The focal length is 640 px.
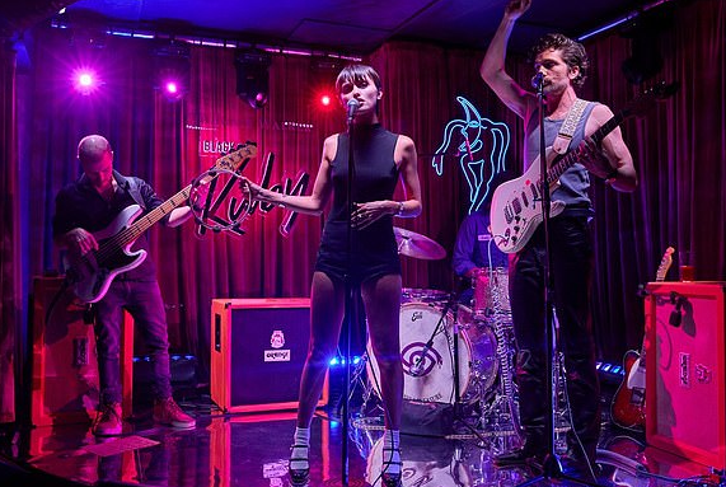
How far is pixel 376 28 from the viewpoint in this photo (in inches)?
267

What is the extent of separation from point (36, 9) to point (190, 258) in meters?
3.05

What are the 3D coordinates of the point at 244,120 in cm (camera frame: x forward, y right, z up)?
(694, -127, 133)

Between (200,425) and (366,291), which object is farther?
(200,425)

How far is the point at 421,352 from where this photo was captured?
4.79 m

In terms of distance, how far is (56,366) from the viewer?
198 inches

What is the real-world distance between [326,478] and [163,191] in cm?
406

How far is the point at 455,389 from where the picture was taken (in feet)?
15.3

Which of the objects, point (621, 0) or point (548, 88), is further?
point (621, 0)

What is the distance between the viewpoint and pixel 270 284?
691cm

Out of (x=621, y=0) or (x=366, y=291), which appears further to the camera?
(x=621, y=0)

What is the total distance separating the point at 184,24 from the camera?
21.9 ft

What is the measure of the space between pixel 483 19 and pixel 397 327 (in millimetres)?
4466

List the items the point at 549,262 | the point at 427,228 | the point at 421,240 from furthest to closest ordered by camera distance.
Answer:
the point at 427,228 > the point at 421,240 > the point at 549,262

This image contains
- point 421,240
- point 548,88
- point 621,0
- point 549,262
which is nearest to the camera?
point 549,262

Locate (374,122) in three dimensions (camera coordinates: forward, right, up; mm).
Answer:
(3283, 59, 616)

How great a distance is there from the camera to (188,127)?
263 inches

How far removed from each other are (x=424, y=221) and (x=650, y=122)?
8.23 ft

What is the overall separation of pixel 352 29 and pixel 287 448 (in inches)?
177

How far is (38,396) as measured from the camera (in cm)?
492

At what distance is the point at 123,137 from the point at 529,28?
170 inches

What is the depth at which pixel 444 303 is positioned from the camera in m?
4.75

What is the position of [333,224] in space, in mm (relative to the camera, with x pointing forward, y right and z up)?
(3123, -142, 93)
